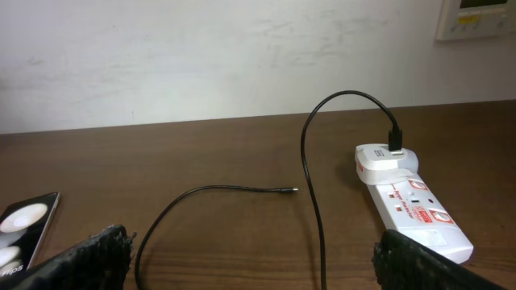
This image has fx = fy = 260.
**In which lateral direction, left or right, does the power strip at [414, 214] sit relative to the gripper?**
right

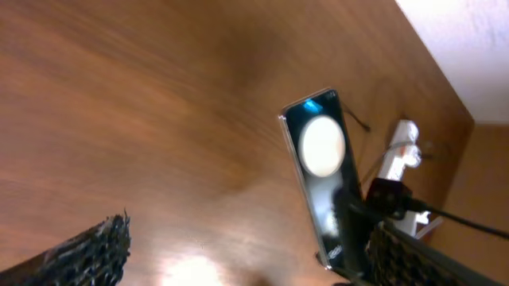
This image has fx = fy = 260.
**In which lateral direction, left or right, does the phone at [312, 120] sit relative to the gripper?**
right

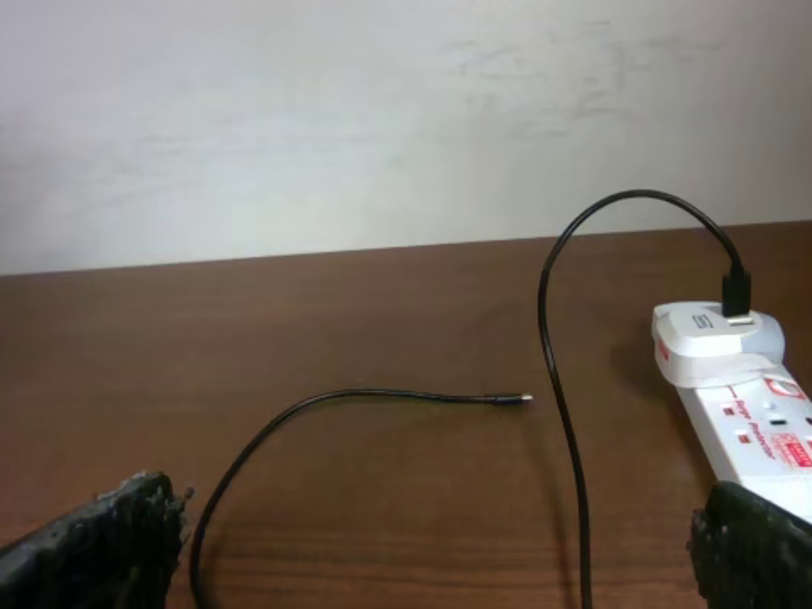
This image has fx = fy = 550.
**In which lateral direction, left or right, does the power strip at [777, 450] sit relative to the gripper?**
right

